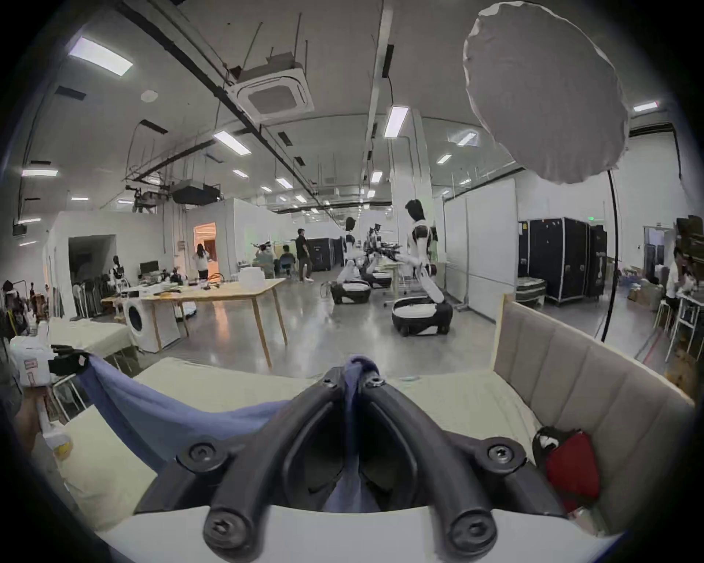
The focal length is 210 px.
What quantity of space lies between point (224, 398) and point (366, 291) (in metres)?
3.16

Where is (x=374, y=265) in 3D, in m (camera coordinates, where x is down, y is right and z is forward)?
(-0.380, 0.545, 4.932)

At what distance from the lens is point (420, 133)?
4932mm

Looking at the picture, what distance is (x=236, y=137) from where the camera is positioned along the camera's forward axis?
3.17 m

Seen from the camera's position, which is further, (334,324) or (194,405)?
(334,324)

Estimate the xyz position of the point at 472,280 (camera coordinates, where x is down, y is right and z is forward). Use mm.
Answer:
(-24, 1808, 2787)

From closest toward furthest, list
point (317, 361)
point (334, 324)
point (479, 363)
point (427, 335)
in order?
point (479, 363) → point (317, 361) → point (427, 335) → point (334, 324)

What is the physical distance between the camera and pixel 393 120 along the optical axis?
3137 millimetres

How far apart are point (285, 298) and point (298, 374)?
308.4cm

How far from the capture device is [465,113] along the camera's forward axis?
4258 mm

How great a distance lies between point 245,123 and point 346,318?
413.7 centimetres

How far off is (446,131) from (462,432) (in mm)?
7915

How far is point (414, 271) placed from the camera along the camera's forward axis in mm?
2377

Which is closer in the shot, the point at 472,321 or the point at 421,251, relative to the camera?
the point at 421,251

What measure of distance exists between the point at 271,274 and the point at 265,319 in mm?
3093

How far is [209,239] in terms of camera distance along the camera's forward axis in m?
6.33

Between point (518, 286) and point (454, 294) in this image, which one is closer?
point (518, 286)

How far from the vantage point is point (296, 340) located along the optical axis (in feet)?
8.19

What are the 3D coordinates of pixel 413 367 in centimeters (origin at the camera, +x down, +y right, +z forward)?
(77.8, 55.2, 173.3)

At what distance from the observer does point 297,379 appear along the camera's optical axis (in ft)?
3.06

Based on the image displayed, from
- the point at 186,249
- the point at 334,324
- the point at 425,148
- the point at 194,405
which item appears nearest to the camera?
the point at 194,405

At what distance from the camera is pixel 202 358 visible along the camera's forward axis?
193.5 cm

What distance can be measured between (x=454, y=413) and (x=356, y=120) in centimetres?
713.7
